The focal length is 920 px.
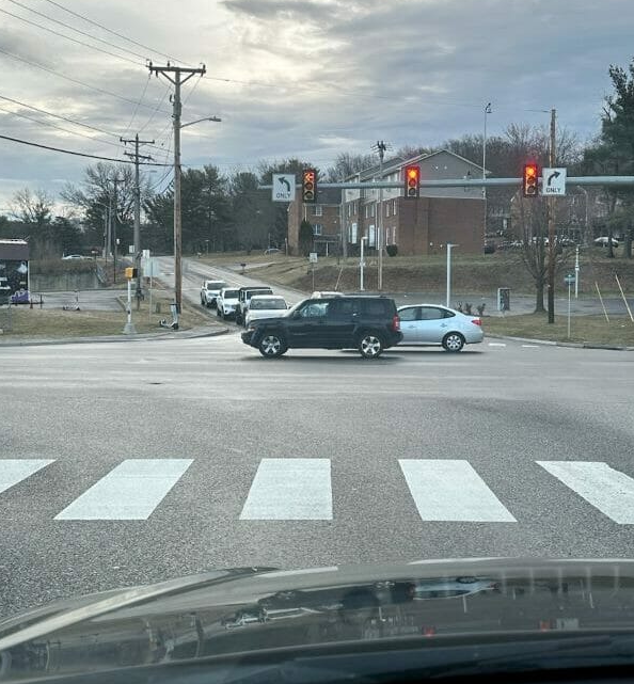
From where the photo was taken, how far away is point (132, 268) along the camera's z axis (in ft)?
133

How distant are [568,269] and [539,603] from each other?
70.3 meters

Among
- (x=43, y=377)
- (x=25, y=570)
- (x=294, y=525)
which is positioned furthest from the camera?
(x=43, y=377)

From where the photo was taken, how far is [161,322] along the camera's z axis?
4180 centimetres

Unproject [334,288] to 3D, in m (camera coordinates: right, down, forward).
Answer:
(1.40, -4.25, 73.34)

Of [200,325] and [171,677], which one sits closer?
[171,677]

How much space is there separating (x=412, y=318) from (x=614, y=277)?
46.4 metres

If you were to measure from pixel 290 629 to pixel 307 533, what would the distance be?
4.57m

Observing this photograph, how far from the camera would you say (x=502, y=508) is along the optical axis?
770cm

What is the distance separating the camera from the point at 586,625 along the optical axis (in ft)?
7.55

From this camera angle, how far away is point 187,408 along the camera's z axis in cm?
1412

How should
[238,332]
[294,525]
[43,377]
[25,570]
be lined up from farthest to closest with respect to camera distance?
1. [238,332]
2. [43,377]
3. [294,525]
4. [25,570]

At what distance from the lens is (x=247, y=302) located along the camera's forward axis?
4574 centimetres

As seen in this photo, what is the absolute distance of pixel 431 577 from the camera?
10.1 ft

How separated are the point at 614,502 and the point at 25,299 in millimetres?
52856

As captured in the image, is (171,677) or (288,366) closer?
(171,677)

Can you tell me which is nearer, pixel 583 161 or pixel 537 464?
pixel 537 464

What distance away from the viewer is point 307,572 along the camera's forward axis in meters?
3.40

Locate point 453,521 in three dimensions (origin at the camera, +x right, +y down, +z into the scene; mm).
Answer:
(1068, 1407, 7221)

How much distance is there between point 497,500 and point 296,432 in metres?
4.20

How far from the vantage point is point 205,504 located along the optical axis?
7.85 m

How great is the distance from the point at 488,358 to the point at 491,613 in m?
24.0

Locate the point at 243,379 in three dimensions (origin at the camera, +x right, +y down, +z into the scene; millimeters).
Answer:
(-1497, 765, 18816)
